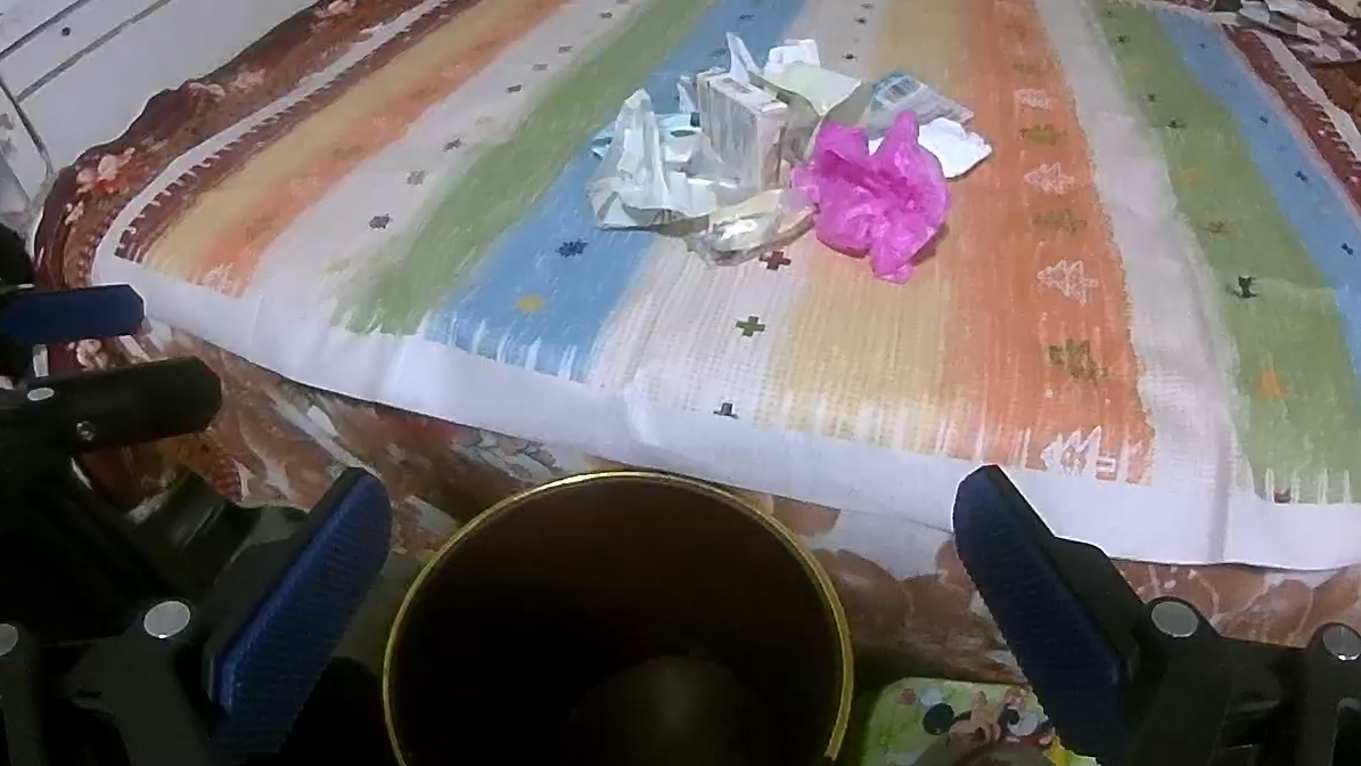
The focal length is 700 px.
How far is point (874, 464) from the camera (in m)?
0.35
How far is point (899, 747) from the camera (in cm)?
45.4
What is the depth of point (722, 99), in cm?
50.7
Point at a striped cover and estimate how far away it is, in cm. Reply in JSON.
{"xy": [1187, 308], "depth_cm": 36.3}
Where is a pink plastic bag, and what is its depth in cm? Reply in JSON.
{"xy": [883, 200], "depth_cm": 41.6}
